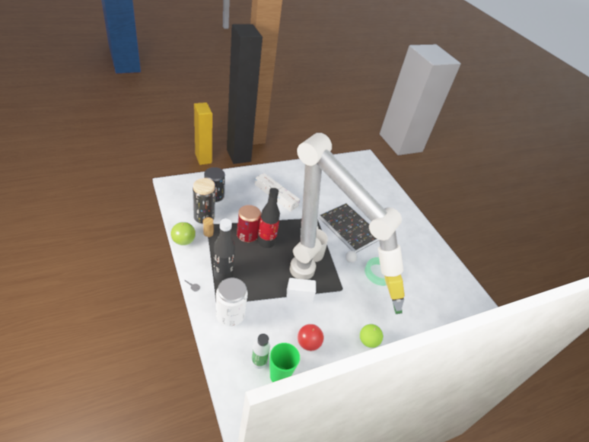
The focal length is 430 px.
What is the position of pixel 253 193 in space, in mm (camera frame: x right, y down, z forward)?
(-154, -103, 1625)

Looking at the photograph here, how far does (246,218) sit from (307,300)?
320 millimetres

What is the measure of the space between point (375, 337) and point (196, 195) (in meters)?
0.701

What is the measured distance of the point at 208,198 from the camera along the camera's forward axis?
4.560ft

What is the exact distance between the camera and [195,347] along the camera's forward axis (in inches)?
71.30

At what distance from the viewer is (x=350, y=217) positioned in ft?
5.197

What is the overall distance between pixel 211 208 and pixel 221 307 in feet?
1.305

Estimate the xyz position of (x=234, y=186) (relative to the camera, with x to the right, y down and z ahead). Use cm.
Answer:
(-23.0, -13.3, 163.9)

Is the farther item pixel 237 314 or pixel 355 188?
pixel 237 314

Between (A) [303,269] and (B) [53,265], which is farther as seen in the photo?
(B) [53,265]

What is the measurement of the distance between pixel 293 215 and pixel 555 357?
1.489 m

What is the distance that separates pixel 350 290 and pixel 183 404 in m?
0.817

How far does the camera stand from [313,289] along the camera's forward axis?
1.277m

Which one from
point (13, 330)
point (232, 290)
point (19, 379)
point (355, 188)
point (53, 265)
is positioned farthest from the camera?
point (53, 265)

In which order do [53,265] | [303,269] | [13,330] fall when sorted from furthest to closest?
[53,265] > [13,330] > [303,269]

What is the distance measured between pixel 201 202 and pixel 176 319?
72.7 cm

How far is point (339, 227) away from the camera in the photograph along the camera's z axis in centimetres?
153.9

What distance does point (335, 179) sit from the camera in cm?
108.2

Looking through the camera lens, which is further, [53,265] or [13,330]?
[53,265]

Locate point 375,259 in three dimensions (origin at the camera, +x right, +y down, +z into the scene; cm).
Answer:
(27.3, 12.8, 144.7)

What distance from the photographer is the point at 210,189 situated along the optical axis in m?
1.381

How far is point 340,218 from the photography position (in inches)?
61.83

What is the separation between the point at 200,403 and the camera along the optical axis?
1653mm
